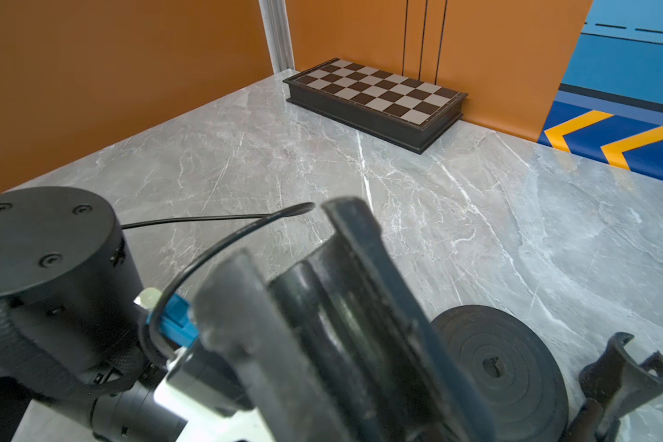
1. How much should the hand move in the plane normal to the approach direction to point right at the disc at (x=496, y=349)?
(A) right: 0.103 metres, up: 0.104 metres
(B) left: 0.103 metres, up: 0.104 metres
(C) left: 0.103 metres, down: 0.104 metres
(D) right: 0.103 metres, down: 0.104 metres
(D) right: 0.103 metres, down: 0.104 metres
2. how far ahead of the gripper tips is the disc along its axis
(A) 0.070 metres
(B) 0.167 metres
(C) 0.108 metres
(C) 0.108 metres
